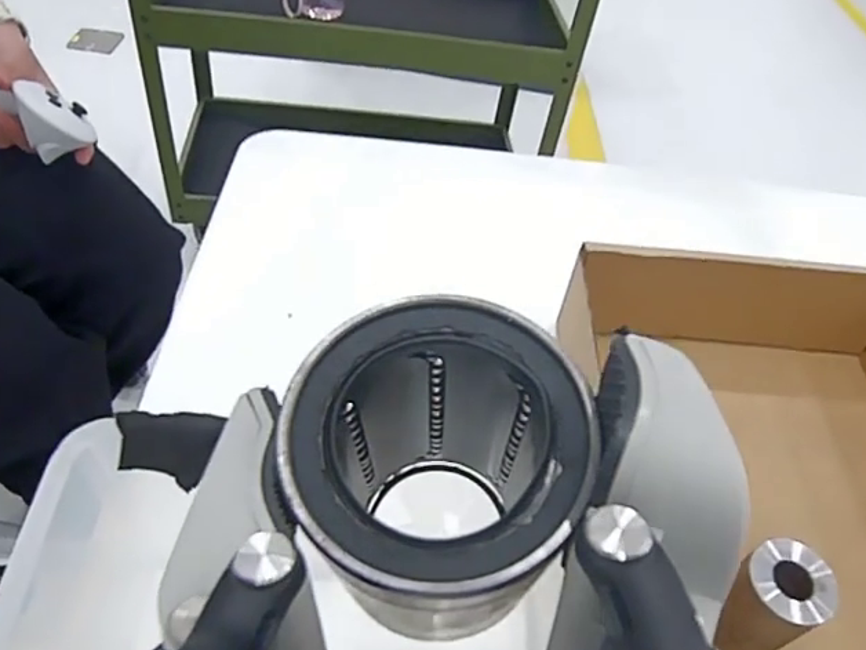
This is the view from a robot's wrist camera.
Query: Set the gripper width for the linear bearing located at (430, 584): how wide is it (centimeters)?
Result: 5 centimeters
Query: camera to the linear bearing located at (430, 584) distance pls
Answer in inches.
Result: 4 inches
